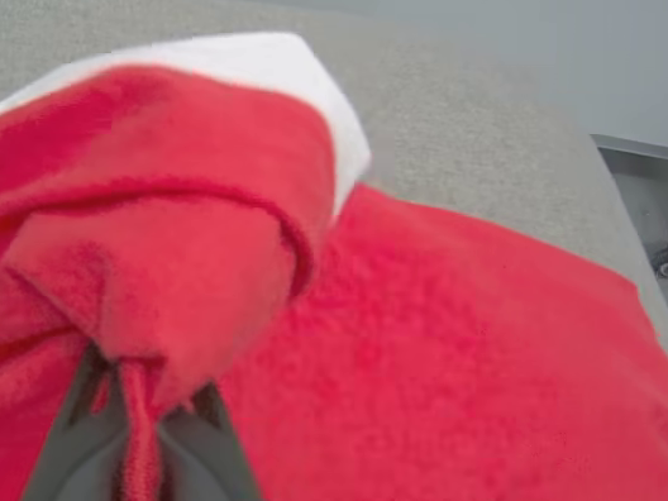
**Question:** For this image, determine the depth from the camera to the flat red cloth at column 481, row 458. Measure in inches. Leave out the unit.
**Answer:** 8.1

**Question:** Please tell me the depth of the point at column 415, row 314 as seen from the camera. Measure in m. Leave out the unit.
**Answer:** 0.221

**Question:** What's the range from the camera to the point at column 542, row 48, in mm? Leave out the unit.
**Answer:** 754

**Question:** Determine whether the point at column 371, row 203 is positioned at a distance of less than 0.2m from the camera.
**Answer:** No.

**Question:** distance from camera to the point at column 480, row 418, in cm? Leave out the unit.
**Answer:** 21.1

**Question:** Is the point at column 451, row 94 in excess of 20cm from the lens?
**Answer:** Yes.

